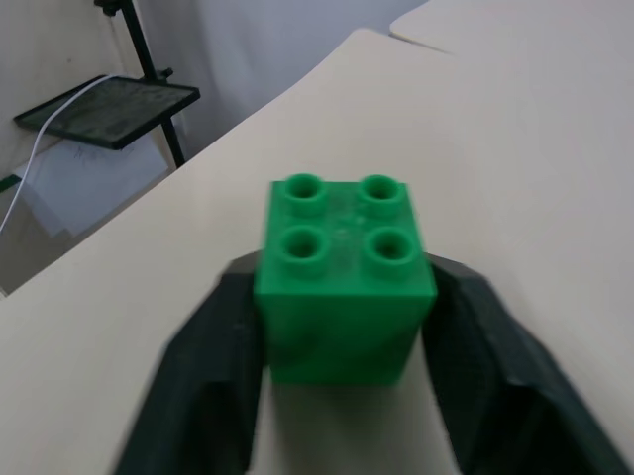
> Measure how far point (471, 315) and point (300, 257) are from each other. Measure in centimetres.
3 cm
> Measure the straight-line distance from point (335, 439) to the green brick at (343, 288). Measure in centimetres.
4 cm
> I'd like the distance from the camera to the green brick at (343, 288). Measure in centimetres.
7 cm
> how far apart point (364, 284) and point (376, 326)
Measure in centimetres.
1 cm
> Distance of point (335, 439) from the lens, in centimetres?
8 cm
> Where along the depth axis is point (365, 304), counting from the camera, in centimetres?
7 cm
